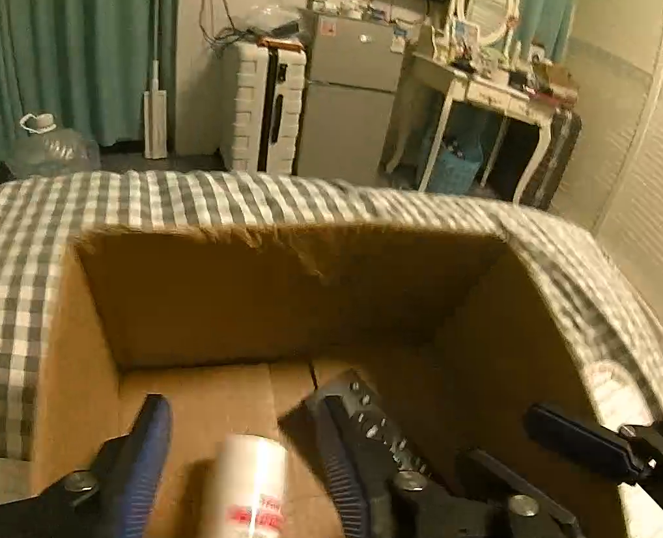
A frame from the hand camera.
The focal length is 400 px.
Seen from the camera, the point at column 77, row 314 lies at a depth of 0.12 m.
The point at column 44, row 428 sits 0.08 m from the camera.
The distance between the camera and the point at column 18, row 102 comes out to 1.38 m.
